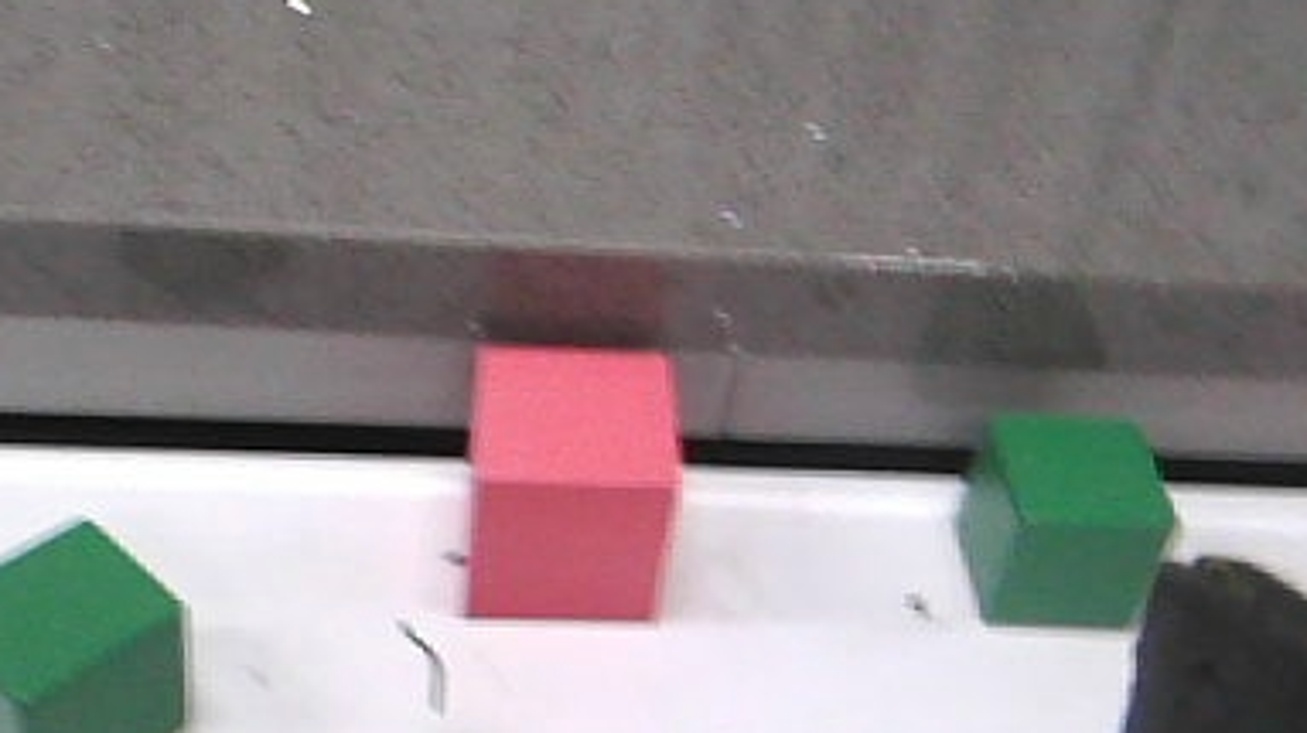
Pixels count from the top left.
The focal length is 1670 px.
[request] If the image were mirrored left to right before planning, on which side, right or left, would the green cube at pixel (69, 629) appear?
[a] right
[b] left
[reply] a
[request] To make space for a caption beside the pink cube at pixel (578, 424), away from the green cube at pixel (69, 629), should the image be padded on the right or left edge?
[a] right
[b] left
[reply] a
